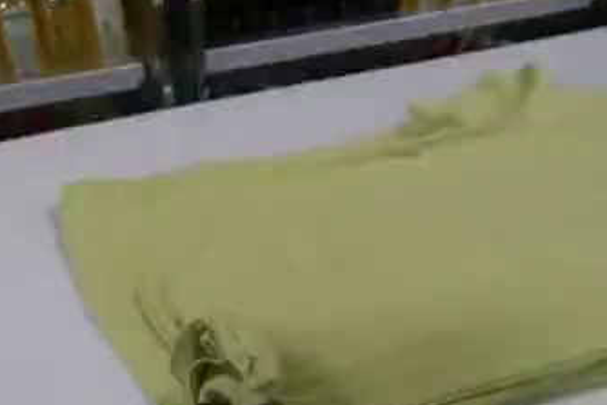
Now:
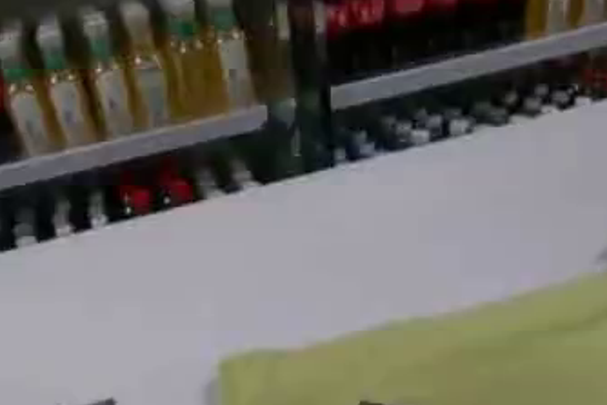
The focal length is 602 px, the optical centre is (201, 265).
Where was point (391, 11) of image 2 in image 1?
out of view
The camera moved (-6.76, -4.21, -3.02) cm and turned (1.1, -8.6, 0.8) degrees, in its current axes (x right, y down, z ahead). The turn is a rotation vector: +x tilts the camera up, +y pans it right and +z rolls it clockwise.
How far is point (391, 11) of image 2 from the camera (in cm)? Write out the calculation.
In image 1: out of view, so can't triangulate
Depth ≈ 107.3 cm
